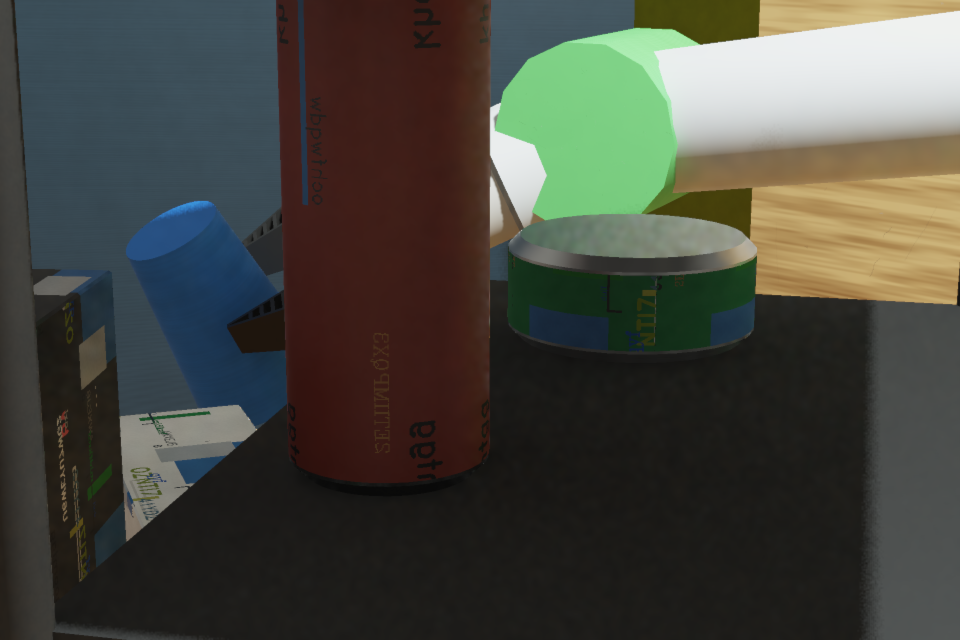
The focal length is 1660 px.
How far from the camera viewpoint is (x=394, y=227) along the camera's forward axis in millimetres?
400

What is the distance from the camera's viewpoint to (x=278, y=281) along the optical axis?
280.0cm

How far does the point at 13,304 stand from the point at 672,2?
2392mm

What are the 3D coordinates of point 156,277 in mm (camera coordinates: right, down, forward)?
(-172, -23, 885)

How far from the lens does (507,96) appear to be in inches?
34.54

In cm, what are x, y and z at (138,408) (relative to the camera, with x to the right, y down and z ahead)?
(-58.6, 15.2, 285.8)

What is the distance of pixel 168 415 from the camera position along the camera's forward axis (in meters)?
0.74

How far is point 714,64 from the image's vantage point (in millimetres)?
837

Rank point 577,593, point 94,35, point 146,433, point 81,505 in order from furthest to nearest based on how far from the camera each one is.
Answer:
point 94,35 → point 146,433 → point 81,505 → point 577,593

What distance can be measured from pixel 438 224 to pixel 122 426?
1.179ft

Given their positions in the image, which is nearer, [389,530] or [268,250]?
[389,530]

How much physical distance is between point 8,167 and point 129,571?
0.340ft

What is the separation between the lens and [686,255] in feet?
1.76

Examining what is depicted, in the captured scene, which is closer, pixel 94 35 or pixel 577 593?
pixel 577 593

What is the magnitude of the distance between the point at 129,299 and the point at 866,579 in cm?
253.5

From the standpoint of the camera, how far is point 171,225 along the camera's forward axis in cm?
90.5

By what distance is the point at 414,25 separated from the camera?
15.32 inches
